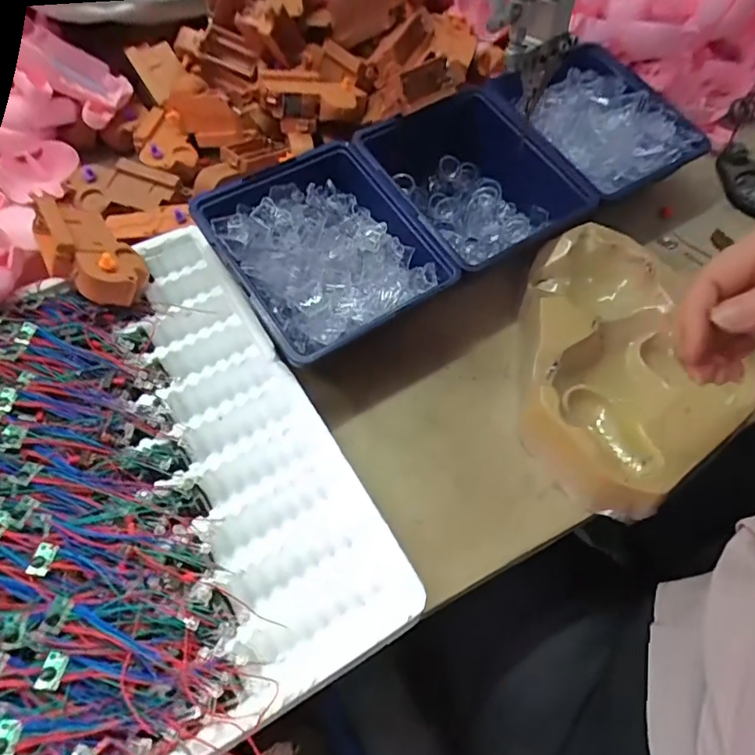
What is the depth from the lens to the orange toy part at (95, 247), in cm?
39.3
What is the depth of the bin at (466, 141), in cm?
46.1
